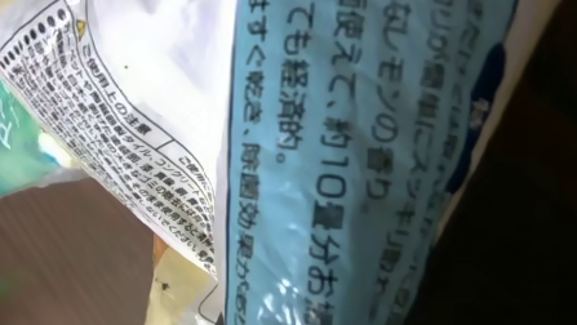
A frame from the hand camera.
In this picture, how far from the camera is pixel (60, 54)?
roughly 4.0 in
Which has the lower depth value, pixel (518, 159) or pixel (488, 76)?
pixel (488, 76)
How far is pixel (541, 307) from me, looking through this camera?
roughly 3.4 in
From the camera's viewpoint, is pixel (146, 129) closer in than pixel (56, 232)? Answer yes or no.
yes
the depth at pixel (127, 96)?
roughly 3.8 in
